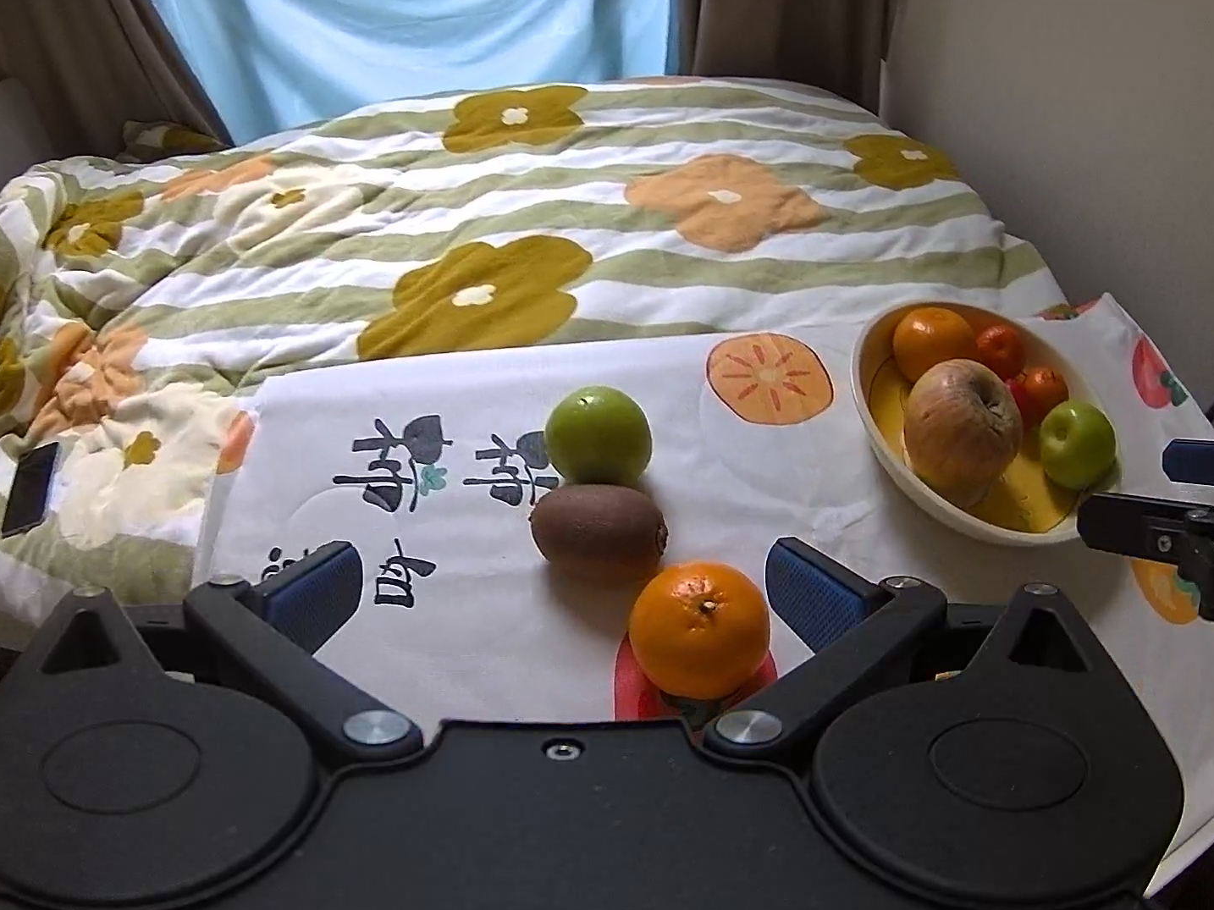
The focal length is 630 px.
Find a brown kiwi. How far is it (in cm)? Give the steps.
Location: (598, 523)
Endpoints: (530, 535), (667, 537)
Apparent size = sqrt((667 - 530)**2 + (537 - 535)**2) = 137 px
True size ~ 6.5 cm
Depth = focal length * true size / apparent size = 630 * 6.5 / 137 = 29.9 cm
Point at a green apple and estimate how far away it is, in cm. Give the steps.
Location: (598, 434)
Endpoints: (543, 431), (651, 439)
Apparent size = sqrt((651 - 543)**2 + (439 - 431)**2) = 108 px
True size ~ 5.6 cm
Depth = focal length * true size / apparent size = 630 * 5.6 / 108 = 32.7 cm
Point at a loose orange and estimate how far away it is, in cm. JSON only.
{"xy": [699, 626], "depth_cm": 23.7}
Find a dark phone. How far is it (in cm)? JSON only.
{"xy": [30, 489], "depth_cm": 58.1}
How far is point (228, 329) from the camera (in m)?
0.779
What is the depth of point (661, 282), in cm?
75.2
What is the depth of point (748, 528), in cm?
32.0
